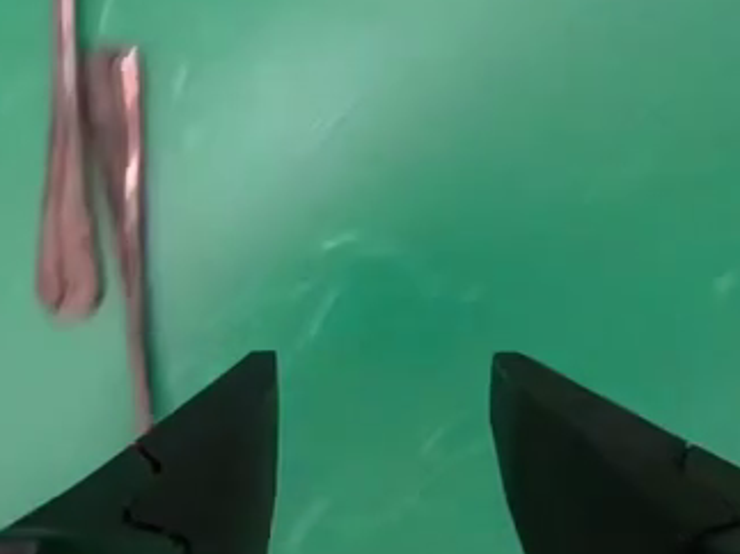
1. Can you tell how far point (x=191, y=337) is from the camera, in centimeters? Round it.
I'd estimate 22 cm.
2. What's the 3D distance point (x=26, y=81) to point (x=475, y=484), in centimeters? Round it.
I'd say 18 cm.
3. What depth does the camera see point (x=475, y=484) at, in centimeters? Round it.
Depth: 23 cm.
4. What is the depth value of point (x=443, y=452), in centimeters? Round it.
It's roughly 23 cm from the lens.
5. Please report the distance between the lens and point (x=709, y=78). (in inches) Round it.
Roughly 9 in.
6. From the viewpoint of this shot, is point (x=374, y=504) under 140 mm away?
No
